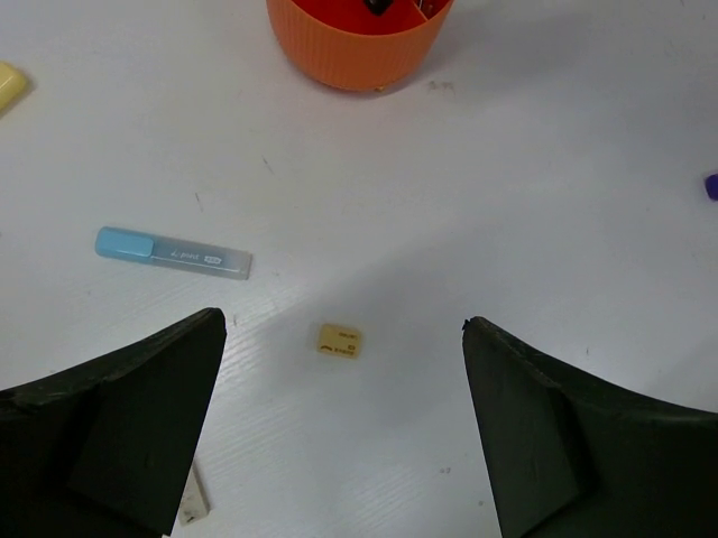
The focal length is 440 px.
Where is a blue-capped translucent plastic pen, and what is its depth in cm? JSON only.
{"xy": [116, 243], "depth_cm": 33.5}
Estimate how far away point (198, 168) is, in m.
0.366
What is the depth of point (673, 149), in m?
0.427
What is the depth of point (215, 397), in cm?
34.6
